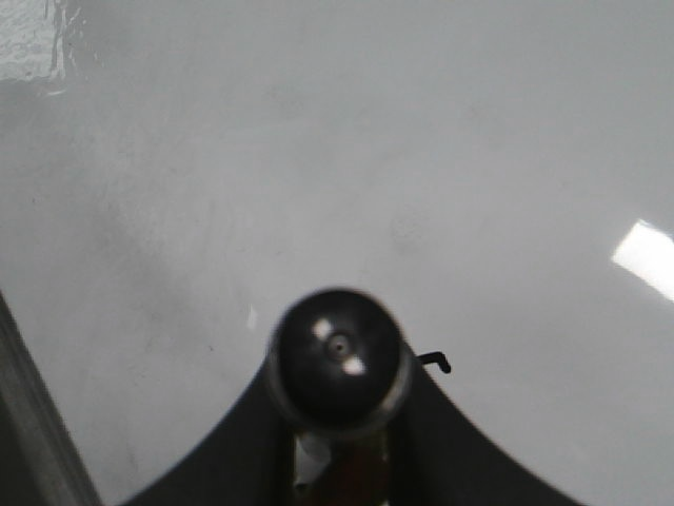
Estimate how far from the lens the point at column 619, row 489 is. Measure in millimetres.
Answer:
161
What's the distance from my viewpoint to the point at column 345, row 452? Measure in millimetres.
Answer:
94
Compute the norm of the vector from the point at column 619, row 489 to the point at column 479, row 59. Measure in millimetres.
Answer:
171
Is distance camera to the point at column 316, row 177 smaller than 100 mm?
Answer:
no
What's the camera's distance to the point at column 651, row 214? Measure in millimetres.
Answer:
183
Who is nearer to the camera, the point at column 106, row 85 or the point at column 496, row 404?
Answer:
point at column 496, row 404
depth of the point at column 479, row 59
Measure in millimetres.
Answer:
226
